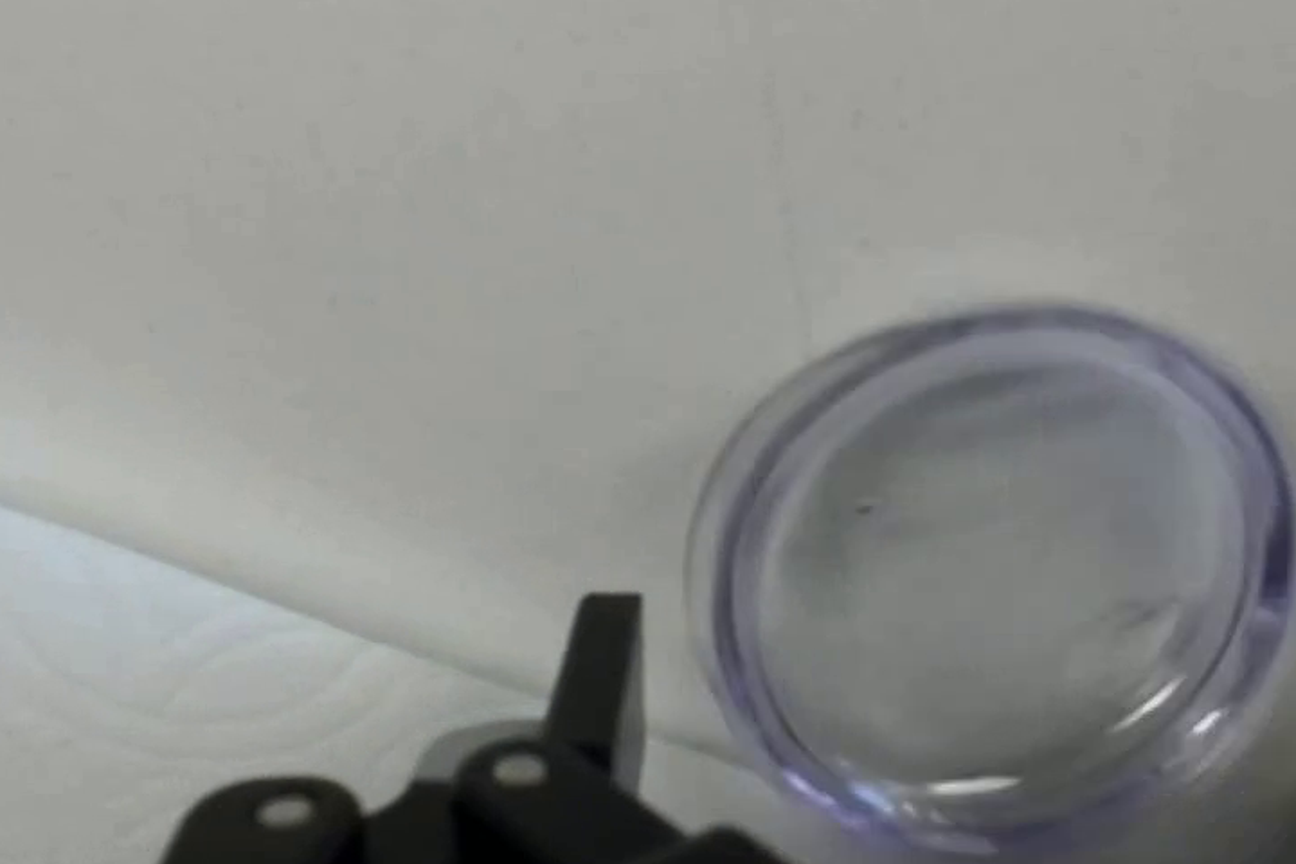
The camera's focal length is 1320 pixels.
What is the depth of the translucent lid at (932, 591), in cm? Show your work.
Physical size ≈ 8.4 cm
Endpoints: (707, 670), (1283, 469)
Apparent size = √((1283 - 707)² + (670 - 469)²) = 610 px
Depth = focal length · physical size / apparent size = 1320 · 8.4 / 610 = 18.2 cm
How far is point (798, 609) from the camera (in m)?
0.185
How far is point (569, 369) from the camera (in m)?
0.174
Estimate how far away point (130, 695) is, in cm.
17.9
